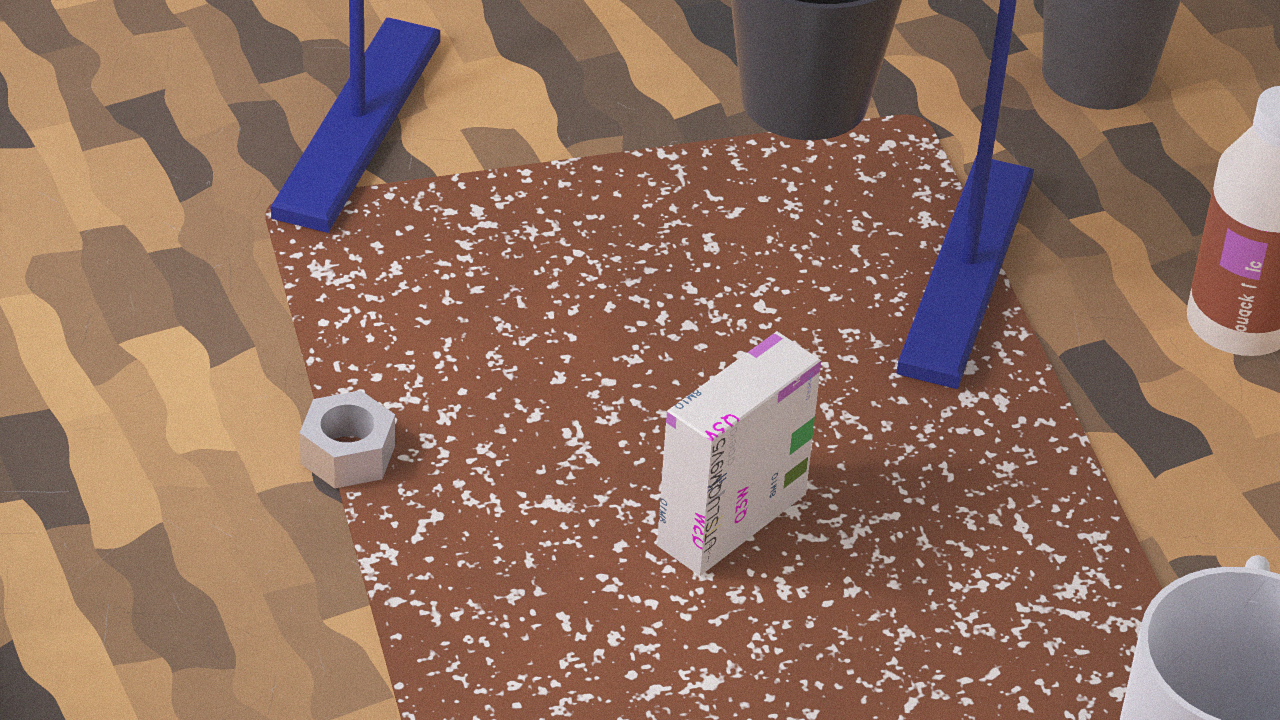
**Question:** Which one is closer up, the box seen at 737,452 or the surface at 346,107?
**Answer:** box seen at 737,452

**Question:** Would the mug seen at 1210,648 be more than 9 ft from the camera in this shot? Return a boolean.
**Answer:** False

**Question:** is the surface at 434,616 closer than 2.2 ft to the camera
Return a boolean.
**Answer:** False

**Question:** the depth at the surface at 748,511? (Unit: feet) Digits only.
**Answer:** 4.9

